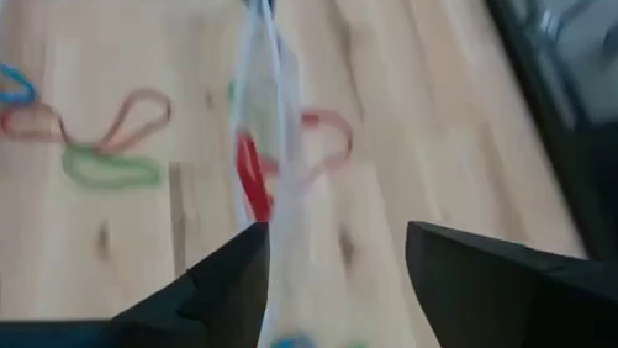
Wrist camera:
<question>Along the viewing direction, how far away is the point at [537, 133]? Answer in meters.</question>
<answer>It's about 0.410 meters away.</answer>
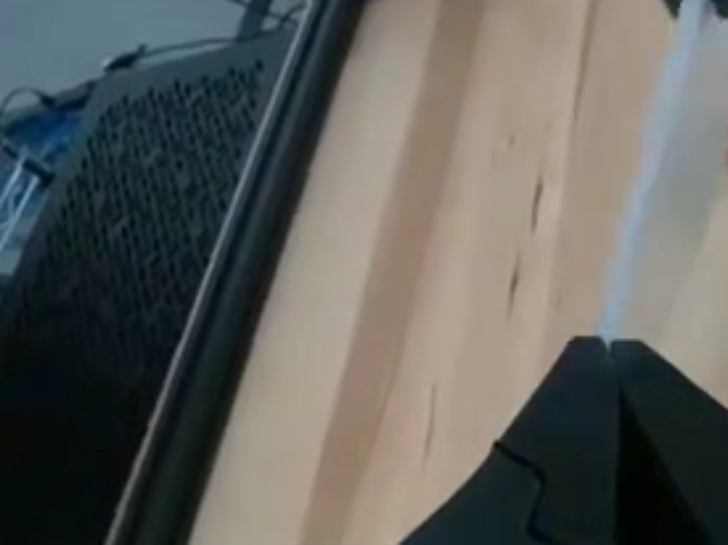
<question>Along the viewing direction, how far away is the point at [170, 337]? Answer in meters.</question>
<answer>It's about 0.666 meters away.</answer>
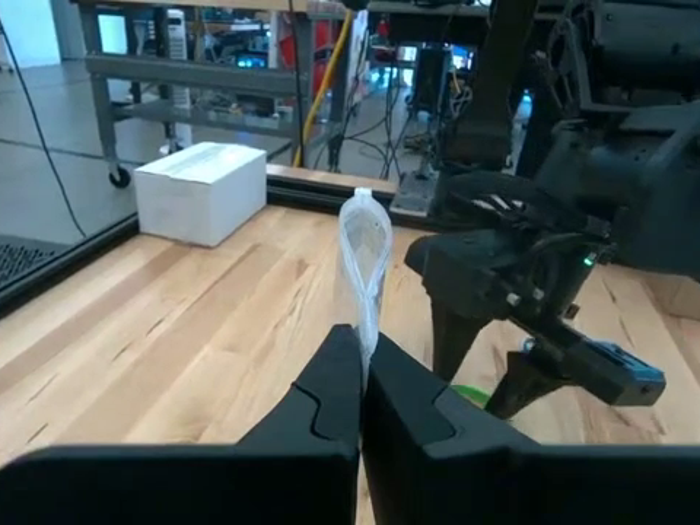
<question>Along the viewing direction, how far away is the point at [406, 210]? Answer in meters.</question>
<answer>It's about 0.645 meters away.</answer>
